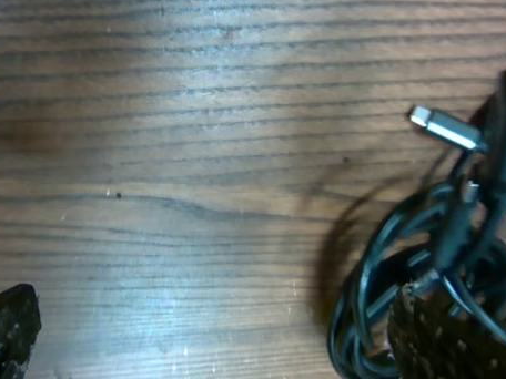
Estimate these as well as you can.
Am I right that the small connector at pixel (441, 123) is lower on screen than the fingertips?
No.
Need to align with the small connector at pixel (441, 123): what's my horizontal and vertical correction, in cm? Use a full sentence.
In the wrist camera view, aligning the jaws with the small connector at pixel (441, 123) takes a move of 10.1 cm to the right and 2.4 cm up.
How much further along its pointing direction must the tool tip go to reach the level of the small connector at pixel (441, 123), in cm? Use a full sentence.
Only counting the approach direction, the small connector at pixel (441, 123) is forward of the fingertip plane by 8.7 cm.
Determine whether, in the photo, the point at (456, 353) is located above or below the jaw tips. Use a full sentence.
In the photo, the point at (456, 353) is below the jaw tips.
